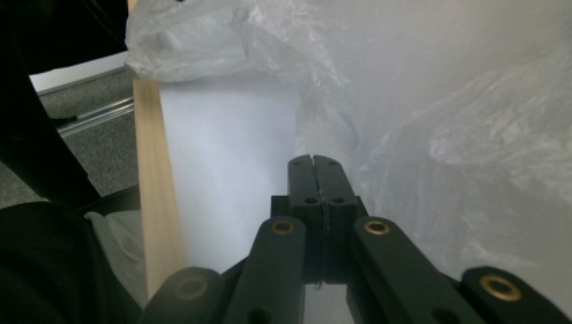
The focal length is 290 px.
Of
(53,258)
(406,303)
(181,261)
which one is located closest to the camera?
(406,303)

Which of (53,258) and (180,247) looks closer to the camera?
(180,247)

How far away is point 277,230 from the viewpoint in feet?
0.227

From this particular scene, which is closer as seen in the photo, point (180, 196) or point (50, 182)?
point (180, 196)

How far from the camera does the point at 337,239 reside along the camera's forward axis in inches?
3.09

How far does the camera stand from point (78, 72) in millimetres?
1311

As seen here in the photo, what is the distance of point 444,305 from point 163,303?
0.047 meters

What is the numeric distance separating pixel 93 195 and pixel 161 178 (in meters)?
0.331

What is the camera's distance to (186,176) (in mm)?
166

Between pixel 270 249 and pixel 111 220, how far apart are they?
283 mm

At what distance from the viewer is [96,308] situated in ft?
0.703

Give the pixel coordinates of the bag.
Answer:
(324, 128)

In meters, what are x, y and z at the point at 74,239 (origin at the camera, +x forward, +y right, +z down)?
(0.249, -0.180, 0.067)

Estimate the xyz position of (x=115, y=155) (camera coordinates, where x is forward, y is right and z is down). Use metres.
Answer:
(1.114, -0.649, -0.022)

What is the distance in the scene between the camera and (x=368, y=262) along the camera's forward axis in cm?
6.1

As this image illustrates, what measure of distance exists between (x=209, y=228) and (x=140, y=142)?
82mm

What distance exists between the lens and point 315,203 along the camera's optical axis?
0.081m

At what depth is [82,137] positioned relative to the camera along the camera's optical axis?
117.8cm
